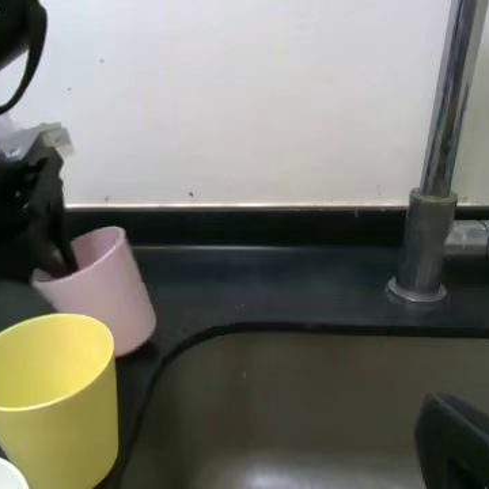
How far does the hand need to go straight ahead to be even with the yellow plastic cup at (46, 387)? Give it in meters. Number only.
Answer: 0.122
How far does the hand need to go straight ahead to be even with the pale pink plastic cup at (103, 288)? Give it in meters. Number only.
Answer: 0.186
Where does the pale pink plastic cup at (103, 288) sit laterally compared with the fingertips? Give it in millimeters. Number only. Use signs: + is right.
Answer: -70
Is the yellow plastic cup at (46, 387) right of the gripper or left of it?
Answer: left
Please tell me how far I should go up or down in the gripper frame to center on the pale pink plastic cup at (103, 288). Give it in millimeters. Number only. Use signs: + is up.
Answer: -93
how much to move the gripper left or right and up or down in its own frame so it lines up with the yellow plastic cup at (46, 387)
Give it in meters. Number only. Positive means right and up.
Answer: (-0.094, -0.122)
